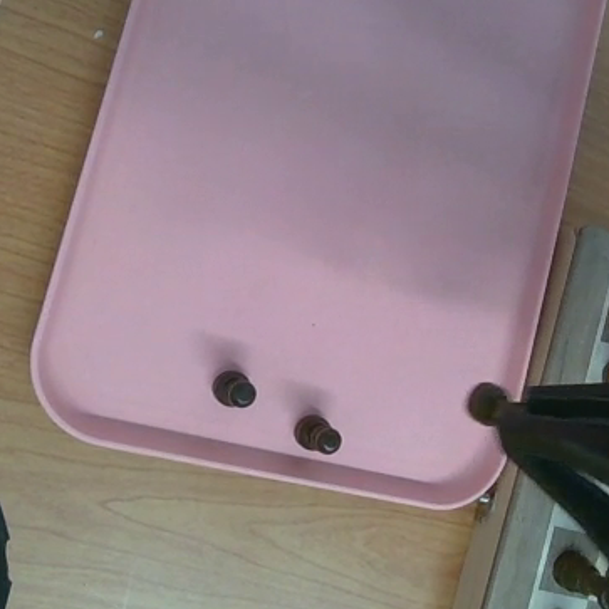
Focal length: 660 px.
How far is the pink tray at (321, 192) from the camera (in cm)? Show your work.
Physical span ~ 22.1 cm
Edges: (98, 122), (557, 224)
Span in the image = sqrt((557 - 98)**2 + (224 - 122)**2) = 470 px
Depth = focal length * physical span / span in the image = 660 * 22.1 / 470 = 31.0 cm
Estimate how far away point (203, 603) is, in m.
0.283
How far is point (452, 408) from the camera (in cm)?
31.9
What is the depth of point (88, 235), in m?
0.267
